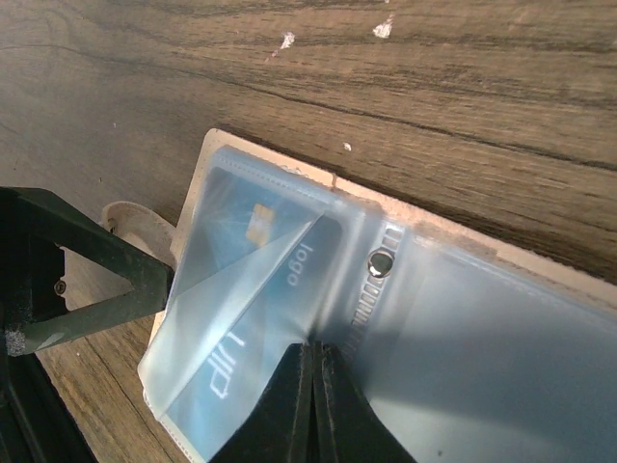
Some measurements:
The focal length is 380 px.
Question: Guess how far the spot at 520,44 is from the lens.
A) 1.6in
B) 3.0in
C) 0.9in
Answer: B

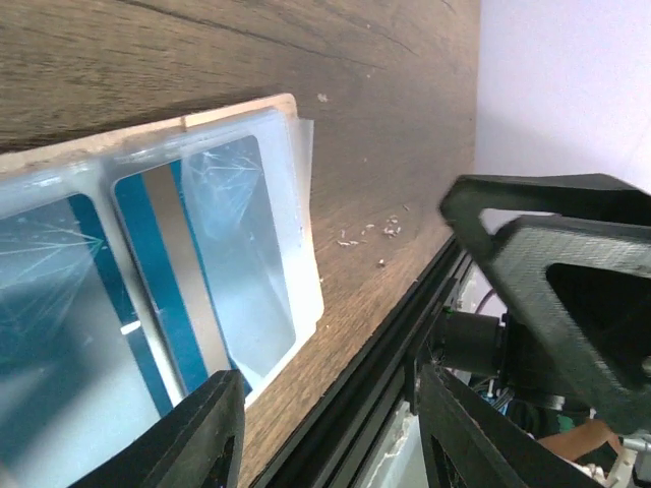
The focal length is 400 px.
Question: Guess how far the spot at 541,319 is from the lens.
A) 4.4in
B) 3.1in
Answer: A

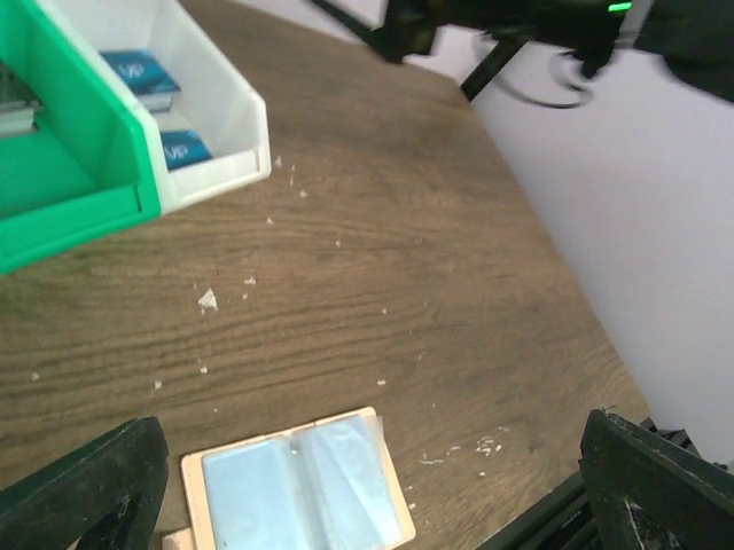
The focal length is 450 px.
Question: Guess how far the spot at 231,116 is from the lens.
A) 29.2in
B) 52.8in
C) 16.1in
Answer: C

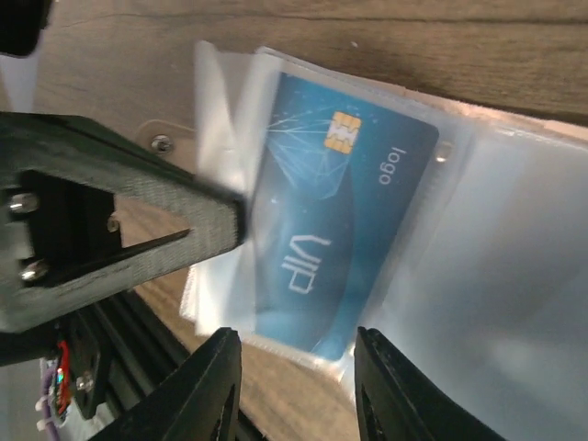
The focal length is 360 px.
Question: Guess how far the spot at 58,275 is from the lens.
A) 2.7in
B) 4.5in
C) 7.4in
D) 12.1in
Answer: B

